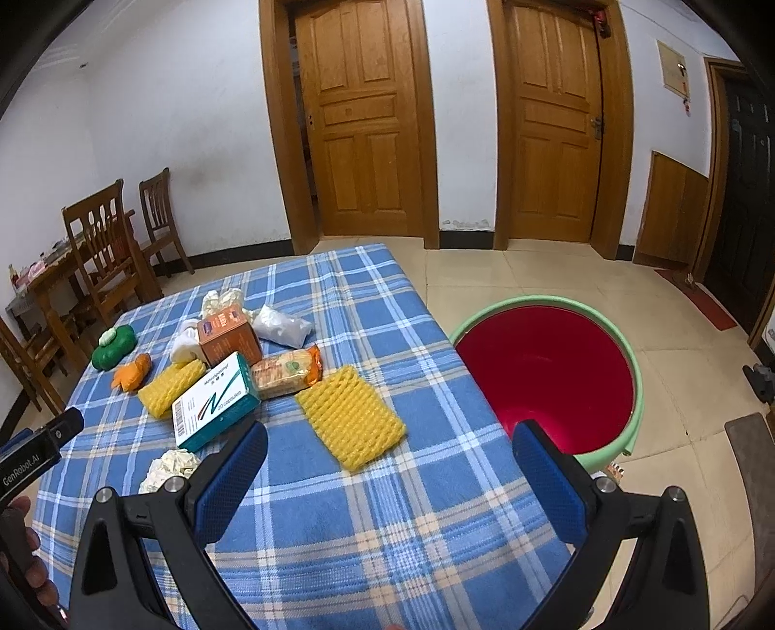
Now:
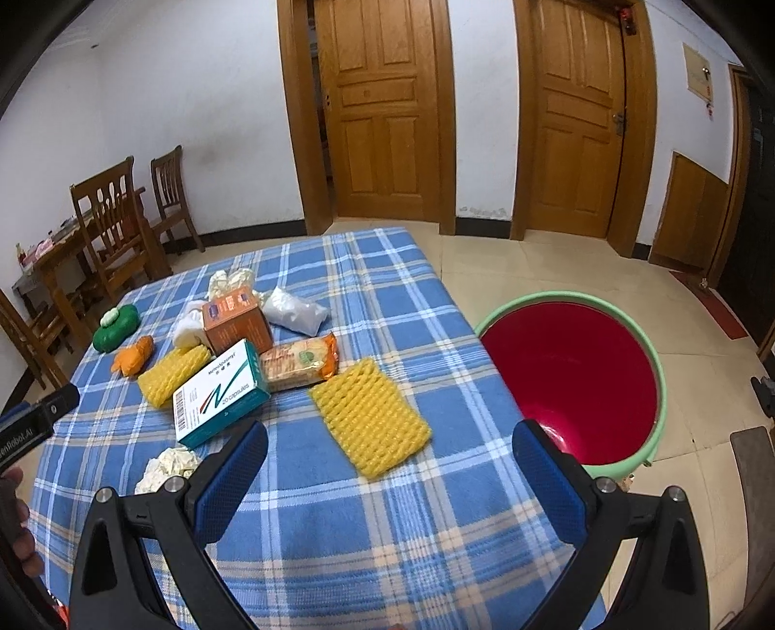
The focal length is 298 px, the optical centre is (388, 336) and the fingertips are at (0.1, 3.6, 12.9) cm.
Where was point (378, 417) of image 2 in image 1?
[357, 416]
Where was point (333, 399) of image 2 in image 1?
[316, 402]
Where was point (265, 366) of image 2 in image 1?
[255, 376]
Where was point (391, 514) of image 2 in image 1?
[371, 503]
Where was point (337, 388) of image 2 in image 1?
[320, 393]
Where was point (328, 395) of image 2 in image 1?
[312, 399]
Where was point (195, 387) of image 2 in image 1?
[193, 397]
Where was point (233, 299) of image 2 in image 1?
[225, 316]
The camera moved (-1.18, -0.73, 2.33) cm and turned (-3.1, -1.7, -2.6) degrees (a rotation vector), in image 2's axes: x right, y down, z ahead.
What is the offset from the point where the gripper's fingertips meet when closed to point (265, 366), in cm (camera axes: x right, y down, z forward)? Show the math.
In image 1: (255, 376)
Lens distortion: small
Corrected for the turn = (255, 376) rotated by (3.1, 1.7, 2.6) degrees = (265, 354)
Disparity in y = 354 - 366 = -12 px
Pixels from centre = 354 - 336 = 18 px
Depth = (focal length × move down - pixels from centre × move ahead) / disparity = (298 × (-0.73) - 18 × 2.33) / (-12) = (-217.54 - 41.94) / (-12) = -259.48 / (-12) = 21.6 cm
Right of the camera ≈ -9.6 cm
Down from the camera ≈ 2.3 cm
From the fingertips = (right, down, depth) - fingertips = (-9.6, 2.3, 21.6) - (0.1, 3.6, 12.9) = (-9.7, -1.3, 8.7) cm
Between the fingers? no
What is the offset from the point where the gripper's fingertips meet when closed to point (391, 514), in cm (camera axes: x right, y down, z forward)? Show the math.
In image 1: (371, 503)
Lens distortion: too large to triangulate
Depth ≈ 15.3 cm
Right of the camera ≈ 0.2 cm
Down from the camera ≈ 10.5 cm
From the fingertips = (right, down, depth) - fingertips = (0.2, 10.5, 15.3) - (0.1, 3.6, 12.9) = (0.1, 6.9, 2.4) cm
Between the fingers? no
